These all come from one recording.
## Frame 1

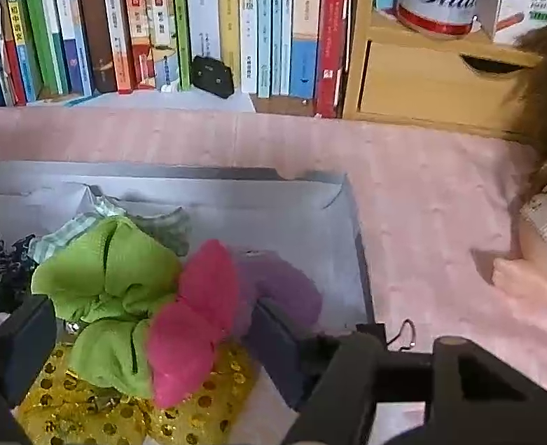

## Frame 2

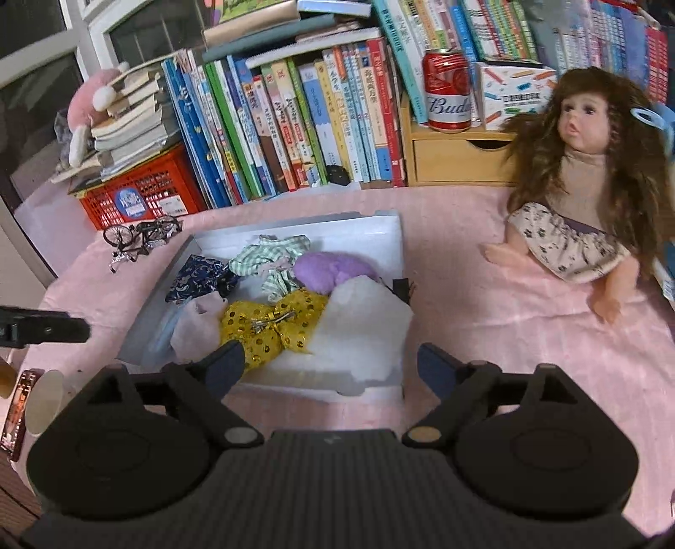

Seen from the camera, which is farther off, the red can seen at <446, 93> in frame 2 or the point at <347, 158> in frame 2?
the point at <347, 158> in frame 2
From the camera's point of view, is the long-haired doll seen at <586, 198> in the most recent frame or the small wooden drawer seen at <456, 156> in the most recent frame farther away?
the small wooden drawer
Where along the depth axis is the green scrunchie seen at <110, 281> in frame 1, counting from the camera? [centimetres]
21 cm
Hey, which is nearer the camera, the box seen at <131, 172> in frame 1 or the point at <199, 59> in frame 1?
the box seen at <131, 172> in frame 1
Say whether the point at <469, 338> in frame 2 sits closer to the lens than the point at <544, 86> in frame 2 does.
yes
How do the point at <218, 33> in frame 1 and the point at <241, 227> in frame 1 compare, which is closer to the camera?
the point at <241, 227> in frame 1
